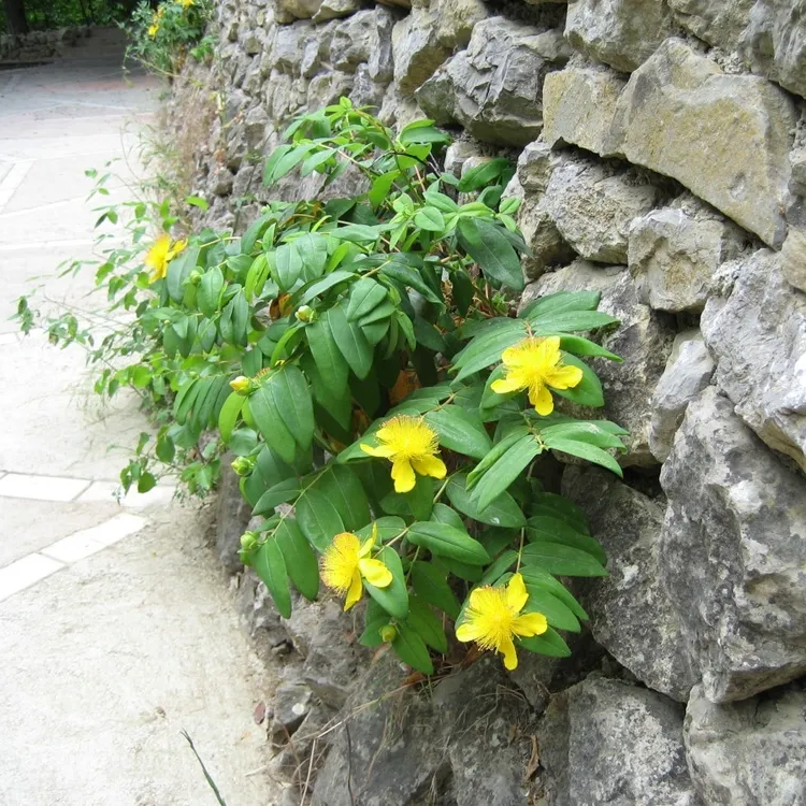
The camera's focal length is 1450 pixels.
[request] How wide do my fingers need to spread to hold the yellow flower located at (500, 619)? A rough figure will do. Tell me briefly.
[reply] roughly 7 centimetres
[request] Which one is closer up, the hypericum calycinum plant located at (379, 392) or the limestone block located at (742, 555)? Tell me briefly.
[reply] The limestone block is nearer.
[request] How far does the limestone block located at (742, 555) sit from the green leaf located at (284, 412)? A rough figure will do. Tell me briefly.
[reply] 43 centimetres
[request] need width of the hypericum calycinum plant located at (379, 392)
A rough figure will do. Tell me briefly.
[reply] Looks like 49 centimetres.
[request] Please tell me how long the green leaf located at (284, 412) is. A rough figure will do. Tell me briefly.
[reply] It's about 8 centimetres long.
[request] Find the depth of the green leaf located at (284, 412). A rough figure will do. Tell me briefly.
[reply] Depth: 123 centimetres.
